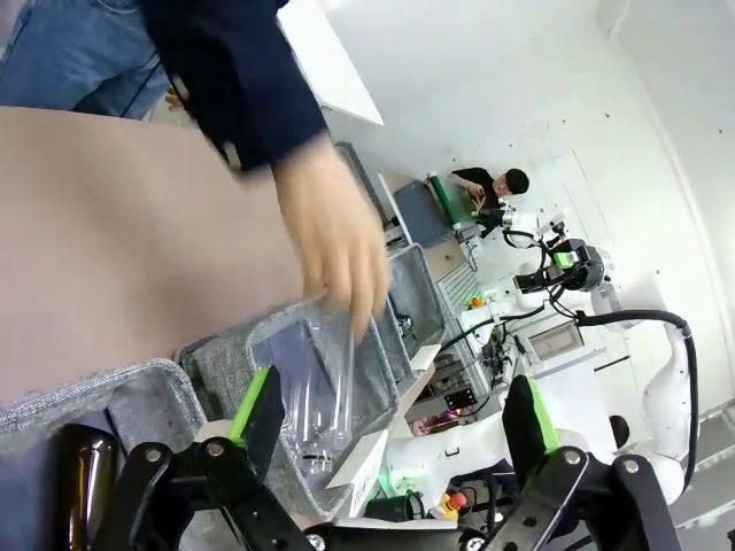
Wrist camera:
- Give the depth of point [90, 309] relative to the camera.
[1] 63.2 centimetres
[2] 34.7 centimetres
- [2] 34.7 centimetres
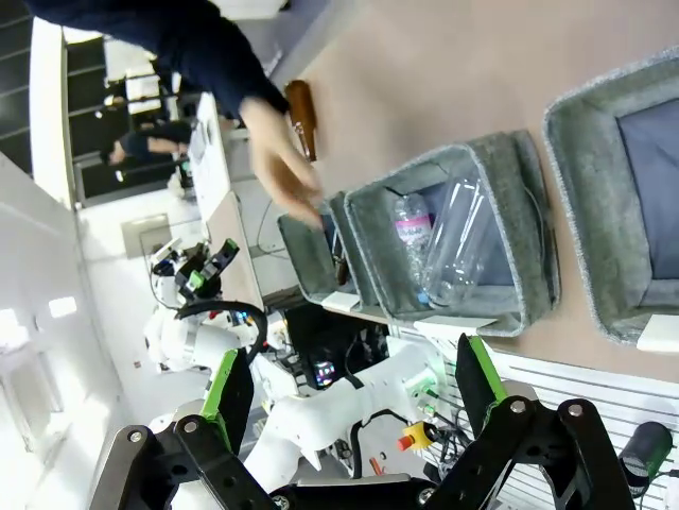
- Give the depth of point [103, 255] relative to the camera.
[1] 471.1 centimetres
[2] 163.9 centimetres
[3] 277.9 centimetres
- [1] 471.1 centimetres
